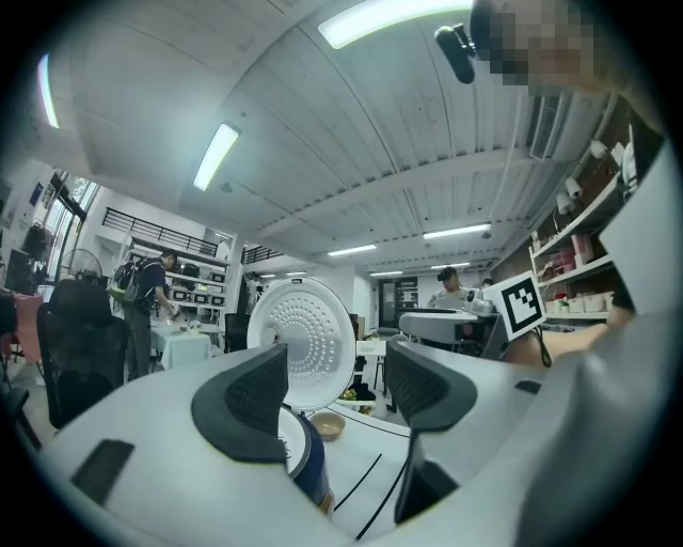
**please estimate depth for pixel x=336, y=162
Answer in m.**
1.797 meters

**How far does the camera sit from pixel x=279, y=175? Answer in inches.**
78.3 inches

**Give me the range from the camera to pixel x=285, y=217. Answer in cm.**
304.6 centimeters

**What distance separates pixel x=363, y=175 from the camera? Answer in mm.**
1989 millimeters

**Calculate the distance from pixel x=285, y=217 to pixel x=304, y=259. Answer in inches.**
75.5 inches

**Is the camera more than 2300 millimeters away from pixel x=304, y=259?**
yes

